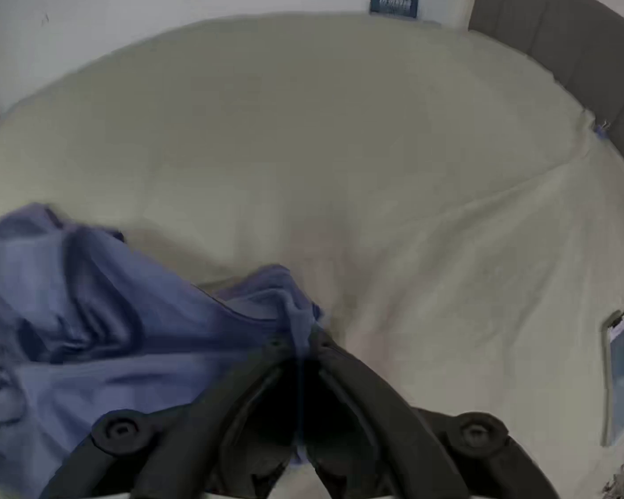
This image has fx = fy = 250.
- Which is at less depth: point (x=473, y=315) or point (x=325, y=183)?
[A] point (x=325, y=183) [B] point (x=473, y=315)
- [B] point (x=473, y=315)
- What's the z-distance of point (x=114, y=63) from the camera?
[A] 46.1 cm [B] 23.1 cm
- [A] 46.1 cm
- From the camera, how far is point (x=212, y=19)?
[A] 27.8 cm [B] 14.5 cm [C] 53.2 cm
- [C] 53.2 cm
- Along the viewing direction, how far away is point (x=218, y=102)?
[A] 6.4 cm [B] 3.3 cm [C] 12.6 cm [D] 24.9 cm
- [D] 24.9 cm
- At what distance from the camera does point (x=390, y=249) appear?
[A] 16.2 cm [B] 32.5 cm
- [A] 16.2 cm
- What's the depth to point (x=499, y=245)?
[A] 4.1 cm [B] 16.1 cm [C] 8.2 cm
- [B] 16.1 cm
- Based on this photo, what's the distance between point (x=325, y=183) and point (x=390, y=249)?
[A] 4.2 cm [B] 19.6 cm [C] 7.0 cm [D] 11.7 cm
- [C] 7.0 cm
